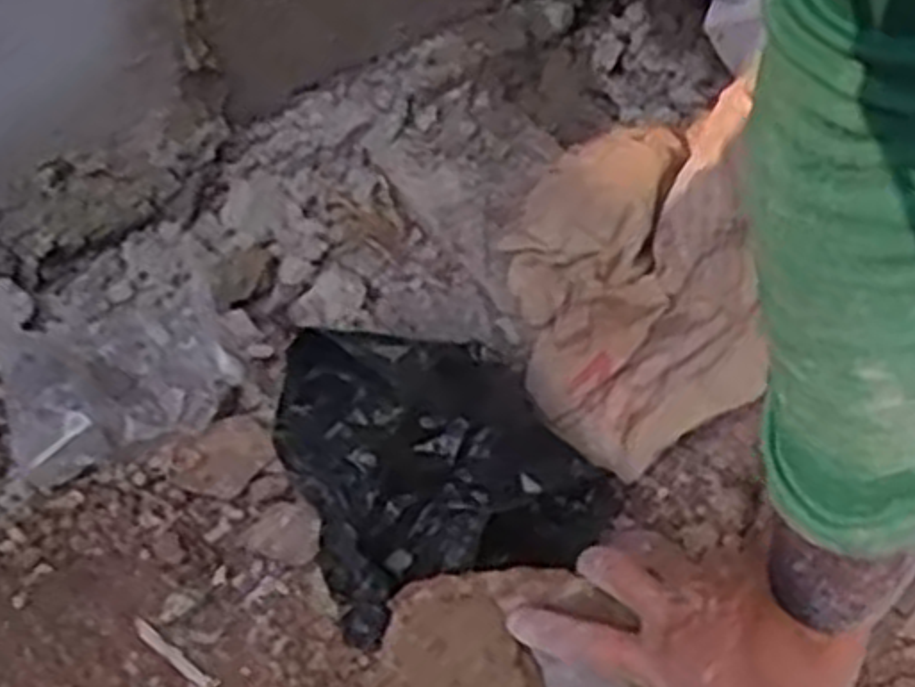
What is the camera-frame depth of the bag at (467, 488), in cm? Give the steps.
Edge pixels: (305, 327), (409, 583)
True size across the view ≈ 16.3 cm
Size in the image = √((409 − 305)² + (583 − 327)²) = 276 px
Focal length ≈ 1250 px
Depth = focal length × true size / size in the image = 1250 × 16.3 / 276 = 73.8 cm
